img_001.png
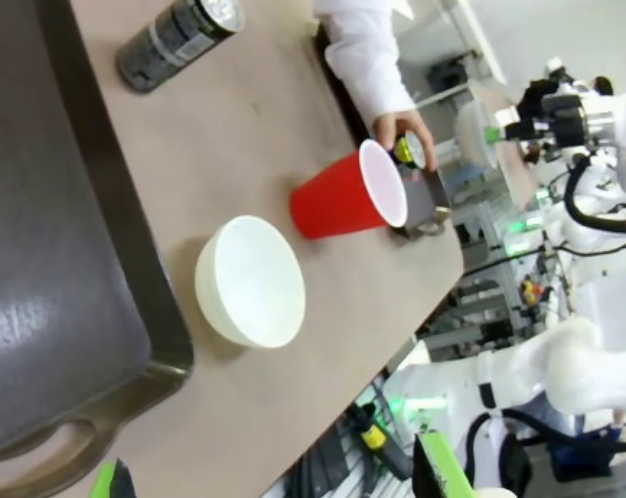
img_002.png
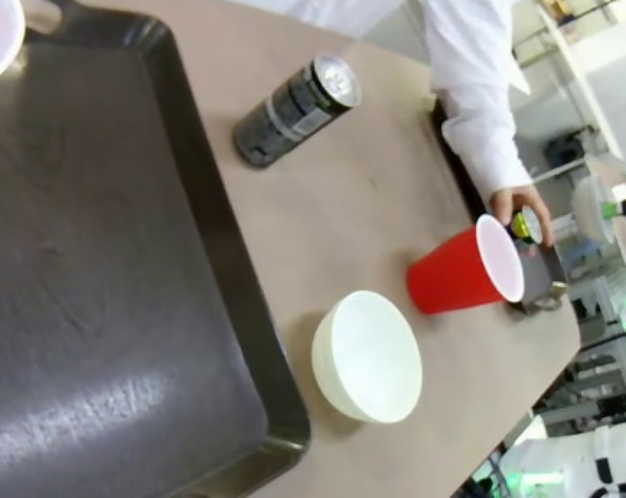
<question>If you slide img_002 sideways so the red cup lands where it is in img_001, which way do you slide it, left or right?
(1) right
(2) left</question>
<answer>2</answer>
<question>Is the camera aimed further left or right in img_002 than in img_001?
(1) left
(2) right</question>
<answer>1</answer>
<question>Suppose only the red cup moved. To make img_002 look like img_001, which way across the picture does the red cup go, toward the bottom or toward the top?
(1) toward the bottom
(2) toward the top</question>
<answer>2</answer>
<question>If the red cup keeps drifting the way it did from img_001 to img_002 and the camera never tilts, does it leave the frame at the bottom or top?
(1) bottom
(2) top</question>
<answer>1</answer>
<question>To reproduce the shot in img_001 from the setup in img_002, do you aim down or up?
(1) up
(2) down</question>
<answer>2</answer>
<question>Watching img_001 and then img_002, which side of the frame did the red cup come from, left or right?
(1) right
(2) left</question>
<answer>2</answer>
